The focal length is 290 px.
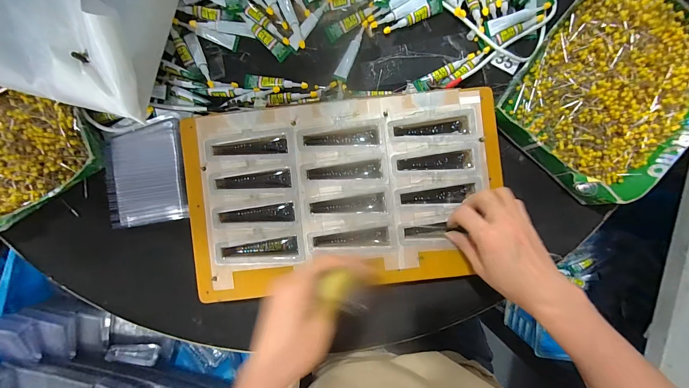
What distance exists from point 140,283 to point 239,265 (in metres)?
0.166

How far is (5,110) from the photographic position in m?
0.357

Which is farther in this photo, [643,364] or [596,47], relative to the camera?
[596,47]

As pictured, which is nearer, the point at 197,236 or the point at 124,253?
the point at 197,236

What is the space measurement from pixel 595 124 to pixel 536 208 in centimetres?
12.7

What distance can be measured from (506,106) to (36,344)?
2.962 ft

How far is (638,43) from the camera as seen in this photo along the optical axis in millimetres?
355

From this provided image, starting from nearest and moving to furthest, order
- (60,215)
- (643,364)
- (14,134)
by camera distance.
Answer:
(643,364), (14,134), (60,215)

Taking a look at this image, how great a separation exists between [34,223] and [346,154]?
430 millimetres

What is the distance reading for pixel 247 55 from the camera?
0.393 metres

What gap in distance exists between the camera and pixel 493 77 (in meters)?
0.392

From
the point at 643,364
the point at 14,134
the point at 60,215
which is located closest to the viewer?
the point at 643,364

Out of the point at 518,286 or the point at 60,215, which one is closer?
the point at 518,286

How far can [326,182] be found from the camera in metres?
0.356

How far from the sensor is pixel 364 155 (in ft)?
1.174

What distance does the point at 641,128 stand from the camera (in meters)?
0.365

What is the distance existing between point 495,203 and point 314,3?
1.109 feet

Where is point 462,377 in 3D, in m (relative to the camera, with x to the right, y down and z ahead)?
(0.120, 0.187, 0.297)

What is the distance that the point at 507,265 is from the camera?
279mm

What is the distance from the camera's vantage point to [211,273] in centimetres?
35.6

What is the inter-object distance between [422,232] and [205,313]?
0.308 metres

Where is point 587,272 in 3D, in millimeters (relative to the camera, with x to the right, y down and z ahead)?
(562, 181, 675)

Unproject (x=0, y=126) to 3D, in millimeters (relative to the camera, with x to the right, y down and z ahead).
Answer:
(-415, -81, 352)
